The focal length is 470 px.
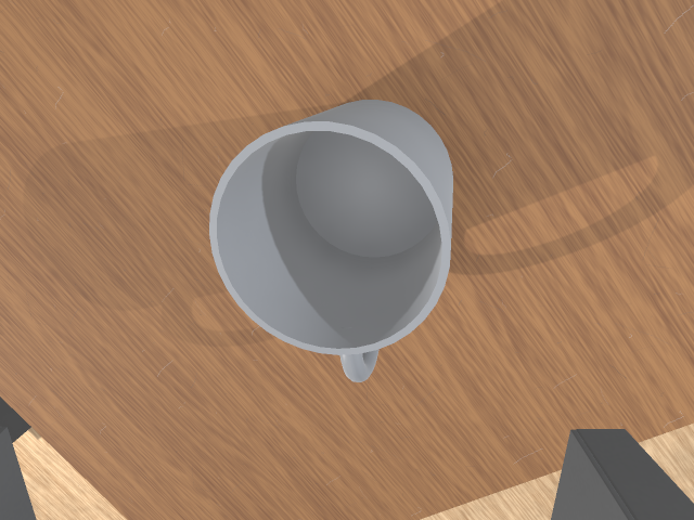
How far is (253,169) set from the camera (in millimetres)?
190

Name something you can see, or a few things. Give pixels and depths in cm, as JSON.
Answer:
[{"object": "mug", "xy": [337, 230], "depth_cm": 27.2}]

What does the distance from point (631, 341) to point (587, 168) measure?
0.342ft

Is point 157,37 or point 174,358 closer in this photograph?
point 157,37

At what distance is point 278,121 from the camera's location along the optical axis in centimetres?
25.9

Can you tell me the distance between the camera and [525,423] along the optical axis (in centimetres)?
29.9

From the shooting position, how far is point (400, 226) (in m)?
0.263

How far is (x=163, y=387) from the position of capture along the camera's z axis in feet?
1.166

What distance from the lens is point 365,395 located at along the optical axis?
31.8 centimetres

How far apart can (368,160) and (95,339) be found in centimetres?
24.9

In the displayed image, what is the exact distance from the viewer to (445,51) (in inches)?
8.98

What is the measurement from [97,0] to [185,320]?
0.648ft

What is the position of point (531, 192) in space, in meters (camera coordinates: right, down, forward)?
(0.096, -0.035, 0.245)

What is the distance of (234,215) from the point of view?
0.191 metres

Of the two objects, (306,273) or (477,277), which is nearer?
(306,273)

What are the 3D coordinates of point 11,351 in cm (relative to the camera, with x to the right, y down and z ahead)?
(-26.9, 7.3, 37.6)

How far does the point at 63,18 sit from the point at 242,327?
0.208 m

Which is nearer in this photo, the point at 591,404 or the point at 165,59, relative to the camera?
the point at 165,59
